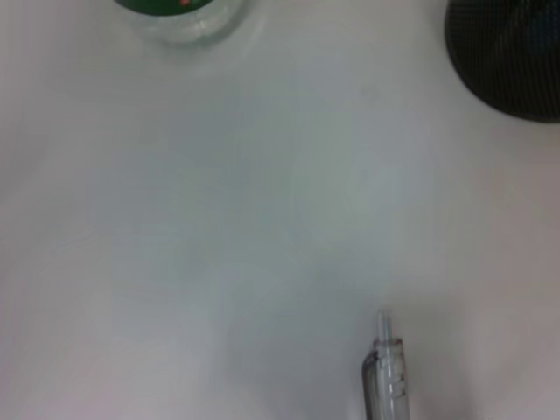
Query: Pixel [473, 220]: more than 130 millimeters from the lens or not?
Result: Yep
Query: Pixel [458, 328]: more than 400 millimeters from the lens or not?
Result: Nope
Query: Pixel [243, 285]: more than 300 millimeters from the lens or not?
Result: Nope
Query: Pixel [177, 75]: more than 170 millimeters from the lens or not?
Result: Yep
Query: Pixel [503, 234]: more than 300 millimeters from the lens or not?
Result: Nope
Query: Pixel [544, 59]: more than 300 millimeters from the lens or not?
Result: Nope
